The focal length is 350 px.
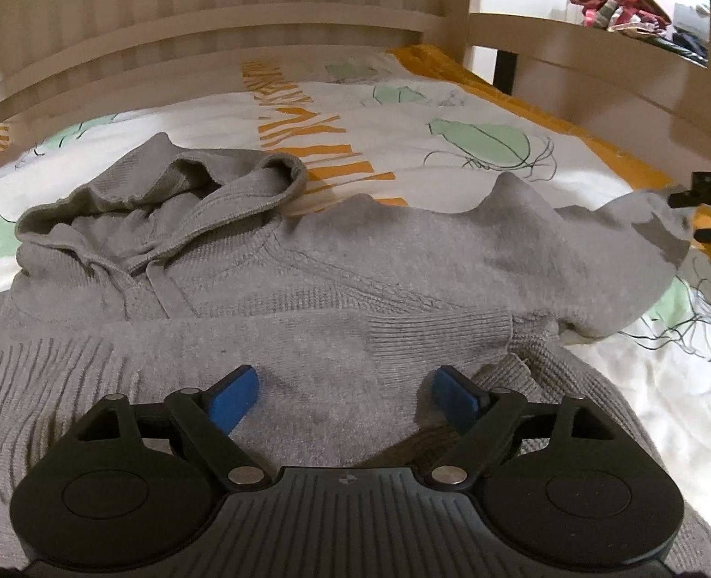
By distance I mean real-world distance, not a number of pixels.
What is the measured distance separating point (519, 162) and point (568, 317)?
27.0 centimetres

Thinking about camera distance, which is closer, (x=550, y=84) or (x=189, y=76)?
(x=550, y=84)

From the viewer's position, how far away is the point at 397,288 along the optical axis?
171 mm

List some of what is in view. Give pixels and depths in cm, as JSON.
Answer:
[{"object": "bed", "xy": [443, 125], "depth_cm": 40.8}, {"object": "grey hoodie", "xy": [304, 273], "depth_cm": 17.7}]

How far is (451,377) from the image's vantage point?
4.46 inches

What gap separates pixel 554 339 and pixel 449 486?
0.12 m

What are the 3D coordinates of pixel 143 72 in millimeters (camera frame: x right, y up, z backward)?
(-579, 603, -673)

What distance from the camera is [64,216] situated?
197 mm

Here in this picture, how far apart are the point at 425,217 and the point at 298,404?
15.1 cm

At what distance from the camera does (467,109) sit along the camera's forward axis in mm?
484

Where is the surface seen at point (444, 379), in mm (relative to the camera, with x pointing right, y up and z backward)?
(32, -32, -117)

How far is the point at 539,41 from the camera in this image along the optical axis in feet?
1.82

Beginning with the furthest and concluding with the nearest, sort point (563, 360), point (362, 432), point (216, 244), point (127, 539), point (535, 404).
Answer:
point (216, 244) → point (563, 360) → point (362, 432) → point (535, 404) → point (127, 539)

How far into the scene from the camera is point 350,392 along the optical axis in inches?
4.93

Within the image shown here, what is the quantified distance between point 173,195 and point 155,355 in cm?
15.2

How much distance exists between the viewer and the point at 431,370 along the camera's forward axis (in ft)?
0.44

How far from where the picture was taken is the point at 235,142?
0.36 metres

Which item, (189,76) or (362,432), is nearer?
(362,432)
